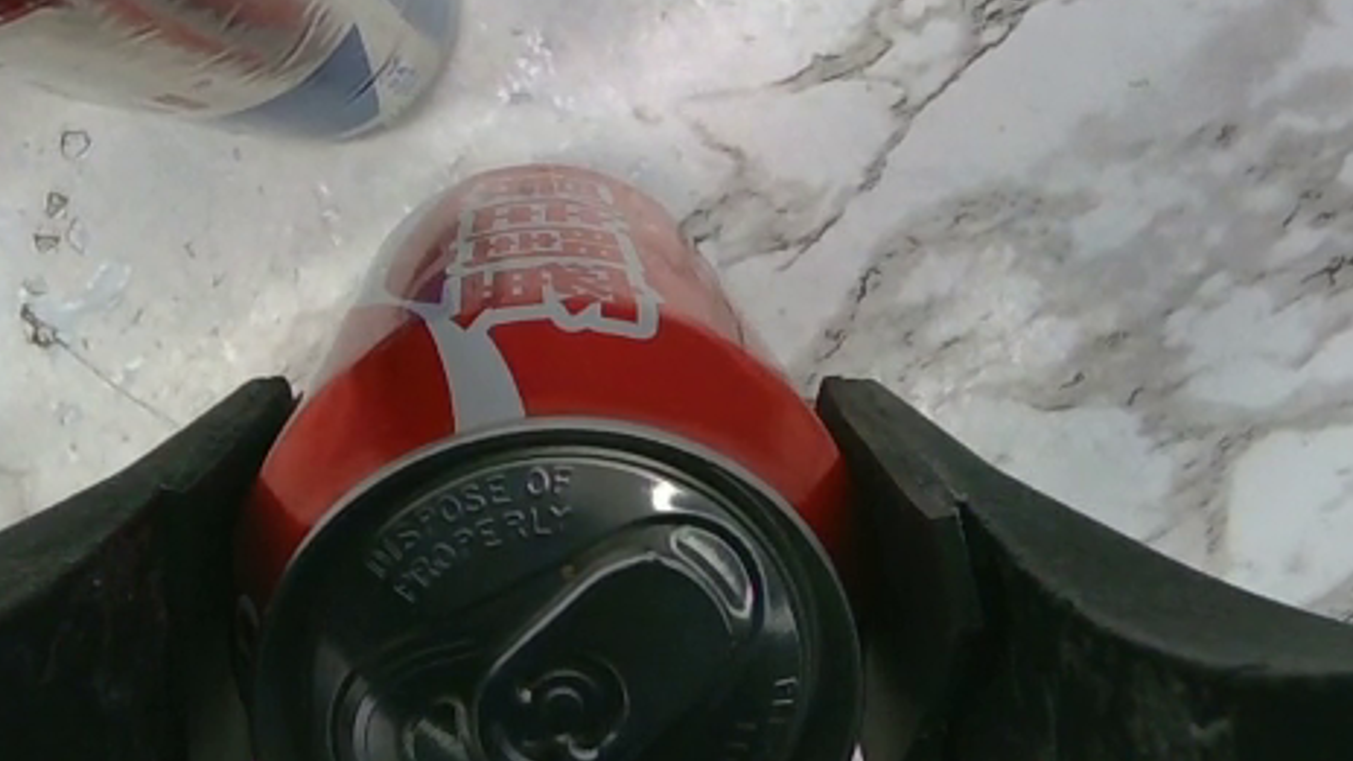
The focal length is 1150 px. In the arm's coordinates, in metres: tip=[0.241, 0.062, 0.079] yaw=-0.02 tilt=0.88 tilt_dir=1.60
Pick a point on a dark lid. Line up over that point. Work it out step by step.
Dark lid: pixel (555, 680)
Where the gripper would land: (565, 402)
Error right in the picture ≈ 0.003 m
Error up in the picture ≈ -0.017 m
Picture right, in the arm's axes = (cos(yaw), sin(yaw)) = (cos(-0.02), sin(-0.02)) = (1.000, -0.020)
Picture up, in the arm's axes = (-sin(yaw), cos(yaw)) = (0.020, 1.000)
Move = error right × picture right + error up × picture up = 0.003 × (1.000, -0.020) + (-0.017) × (0.020, 1.000) = (0.003, -0.017) m
Target = tip + move = (0.241, 0.062) + (0.003, -0.017) = (0.244, 0.045) m
Distance to move = √(0.003² + (-0.017)²) = 0.017 m
Lined up before moving (within 0.02 m)? 0.017 < 0.02, so yes
